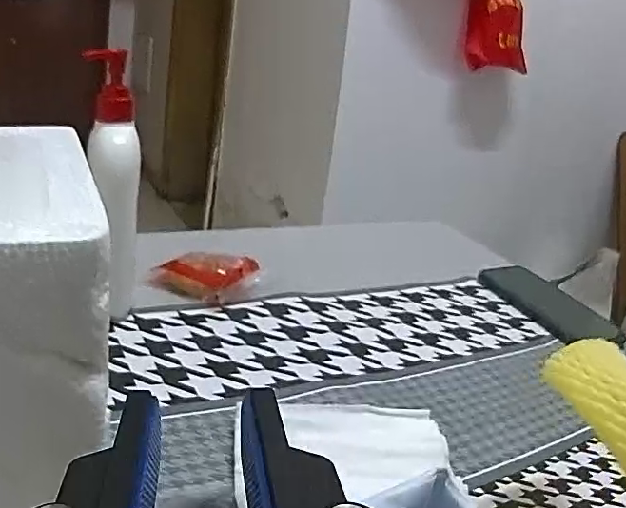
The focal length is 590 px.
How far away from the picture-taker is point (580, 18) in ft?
5.77

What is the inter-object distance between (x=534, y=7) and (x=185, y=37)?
1669mm

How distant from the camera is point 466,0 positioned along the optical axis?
1.51m

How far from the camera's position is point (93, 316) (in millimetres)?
171

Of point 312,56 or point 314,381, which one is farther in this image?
point 312,56

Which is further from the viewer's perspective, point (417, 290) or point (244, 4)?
point (244, 4)

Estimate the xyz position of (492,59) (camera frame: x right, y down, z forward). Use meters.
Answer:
(0.520, -0.534, 1.532)

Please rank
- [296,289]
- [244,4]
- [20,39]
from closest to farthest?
[296,289]
[244,4]
[20,39]

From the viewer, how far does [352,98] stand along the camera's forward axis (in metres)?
1.47

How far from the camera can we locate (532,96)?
1.77 metres

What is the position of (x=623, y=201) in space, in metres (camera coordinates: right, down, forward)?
(1.276, -0.207, 2.140)

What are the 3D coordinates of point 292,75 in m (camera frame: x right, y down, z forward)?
(-0.049, -0.523, 1.673)

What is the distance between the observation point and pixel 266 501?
87 millimetres

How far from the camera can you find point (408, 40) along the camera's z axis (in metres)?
1.48

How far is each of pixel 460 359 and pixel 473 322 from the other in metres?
0.07

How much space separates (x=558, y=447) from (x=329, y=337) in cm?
19.4

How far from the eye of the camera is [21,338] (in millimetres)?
161

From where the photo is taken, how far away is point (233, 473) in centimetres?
29.8

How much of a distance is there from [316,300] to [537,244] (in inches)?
69.10

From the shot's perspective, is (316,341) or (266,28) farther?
(266,28)

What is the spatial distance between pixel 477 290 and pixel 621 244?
1.93m

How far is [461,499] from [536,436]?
155 millimetres

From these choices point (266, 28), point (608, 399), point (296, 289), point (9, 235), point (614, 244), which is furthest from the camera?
point (614, 244)
